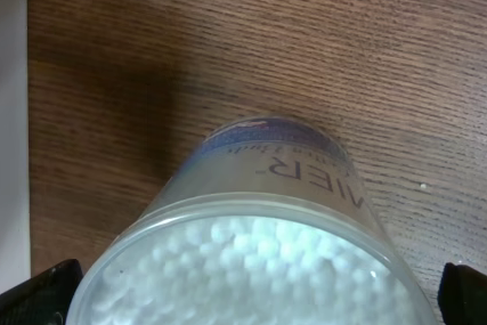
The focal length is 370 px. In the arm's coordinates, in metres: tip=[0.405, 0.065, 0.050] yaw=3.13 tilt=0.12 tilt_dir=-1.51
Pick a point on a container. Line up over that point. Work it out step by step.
Container: at (253, 265)
Going straight down, the gripper lands at: (270, 279)
Error right in the image ≈ -0.003 m
Error up in the image ≈ 0.017 m
Image right, in the arm's axes = (cos(yaw), sin(yaw)) = (cos(3.13), sin(3.13)) = (-1.000, 0.012)
Image up, in the arm's axes = (-sin(yaw), cos(yaw)) = (-0.012, -1.000)
Move = error right × image right + error up × image up = -0.003 × (-1.000, 0.012) + 0.017 × (-0.012, -1.000) = (0.003, -0.017) m
New position = tip + move = (0.405, 0.065) + (0.003, -0.017) = (0.408, 0.048) m
Distance to move = √(0.003² + (-0.017)²) = 0.017 m
Lined up before the move (within 0.02 m)? 0.017 < 0.02, so yes
